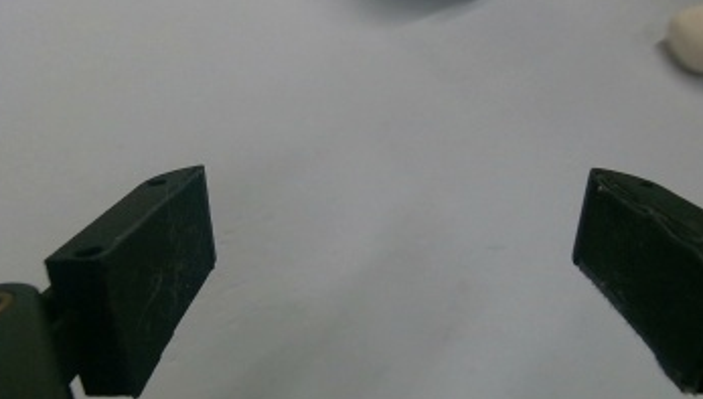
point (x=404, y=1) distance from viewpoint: 29.6 cm
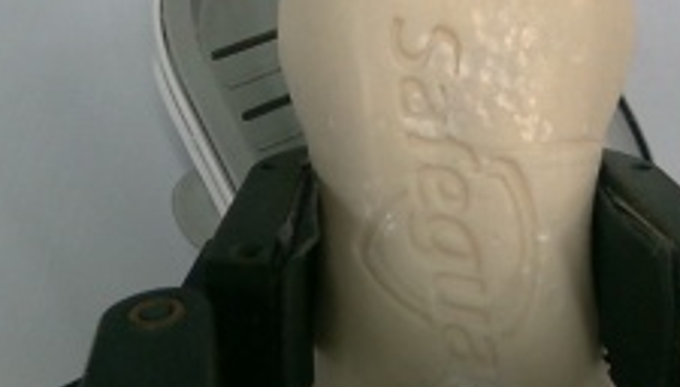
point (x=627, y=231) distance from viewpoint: 7.7 cm
